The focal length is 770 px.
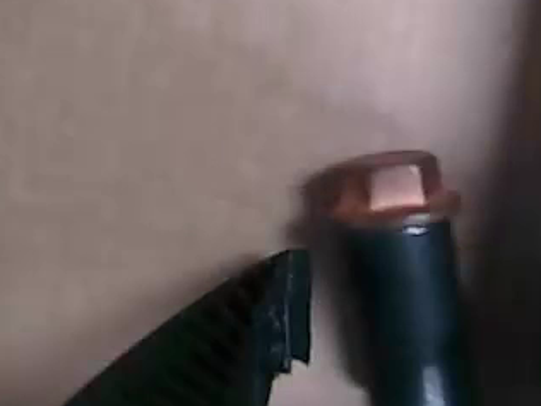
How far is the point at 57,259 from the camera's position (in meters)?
0.140

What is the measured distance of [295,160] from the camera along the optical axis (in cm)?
13.4

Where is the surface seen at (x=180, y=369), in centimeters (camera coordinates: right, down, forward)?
(-1.2, 2.2, 10.6)

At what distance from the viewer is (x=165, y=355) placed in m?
0.109

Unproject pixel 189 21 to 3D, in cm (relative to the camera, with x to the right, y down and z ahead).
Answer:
(-1.4, -3.1, 13.3)

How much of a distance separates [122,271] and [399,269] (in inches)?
1.95

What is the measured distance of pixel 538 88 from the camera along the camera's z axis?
0.129m

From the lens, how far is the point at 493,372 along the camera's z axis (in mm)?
136

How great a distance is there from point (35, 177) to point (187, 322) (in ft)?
0.140

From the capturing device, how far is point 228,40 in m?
0.132

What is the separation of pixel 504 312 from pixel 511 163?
0.088 feet

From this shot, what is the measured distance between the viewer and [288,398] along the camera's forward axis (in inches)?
5.52

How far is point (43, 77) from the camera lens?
0.136 m

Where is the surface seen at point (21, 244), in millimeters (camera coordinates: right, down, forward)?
(-42, 7, 140)

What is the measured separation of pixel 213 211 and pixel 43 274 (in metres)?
0.031

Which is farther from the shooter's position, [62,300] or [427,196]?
[62,300]

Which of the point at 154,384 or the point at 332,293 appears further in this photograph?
the point at 332,293

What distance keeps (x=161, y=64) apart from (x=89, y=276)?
0.128ft

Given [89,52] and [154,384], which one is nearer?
[154,384]

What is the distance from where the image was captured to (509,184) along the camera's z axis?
13.1 centimetres
